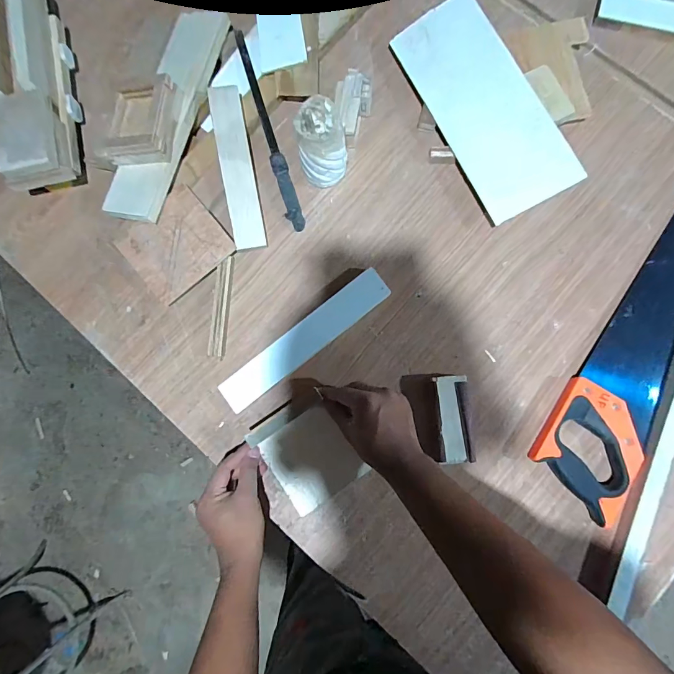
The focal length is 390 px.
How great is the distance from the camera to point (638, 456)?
0.47 m

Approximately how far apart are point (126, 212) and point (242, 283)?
17.7 cm

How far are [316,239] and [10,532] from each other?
4.849 feet

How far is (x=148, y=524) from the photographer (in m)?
1.23

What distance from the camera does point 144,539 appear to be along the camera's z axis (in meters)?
1.22

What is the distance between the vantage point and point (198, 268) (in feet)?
1.71

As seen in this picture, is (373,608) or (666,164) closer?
(373,608)

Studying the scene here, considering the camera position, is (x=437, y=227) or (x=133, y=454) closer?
(x=437, y=227)

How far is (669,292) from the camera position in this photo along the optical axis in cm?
50.5

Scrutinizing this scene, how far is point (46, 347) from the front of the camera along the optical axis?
4.331ft

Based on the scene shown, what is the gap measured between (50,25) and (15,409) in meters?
1.23

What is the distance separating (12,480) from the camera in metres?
1.28

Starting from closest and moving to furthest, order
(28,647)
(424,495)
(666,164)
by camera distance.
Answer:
(424,495)
(666,164)
(28,647)

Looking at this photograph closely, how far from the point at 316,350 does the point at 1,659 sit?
5.032 ft

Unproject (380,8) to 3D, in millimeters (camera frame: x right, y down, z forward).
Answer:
(65, -491, 578)

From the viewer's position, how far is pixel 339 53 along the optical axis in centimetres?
57.6

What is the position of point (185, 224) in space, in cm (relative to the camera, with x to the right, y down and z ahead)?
(-20.6, -15.2, 52.4)

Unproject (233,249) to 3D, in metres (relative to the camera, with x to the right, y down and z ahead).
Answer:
(-0.141, -0.118, 0.523)

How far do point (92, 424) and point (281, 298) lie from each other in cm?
108.4

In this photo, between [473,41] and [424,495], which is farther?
[473,41]

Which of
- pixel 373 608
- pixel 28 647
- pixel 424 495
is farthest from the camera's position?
pixel 28 647

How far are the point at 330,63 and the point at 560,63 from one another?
32.2cm

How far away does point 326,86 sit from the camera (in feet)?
1.84
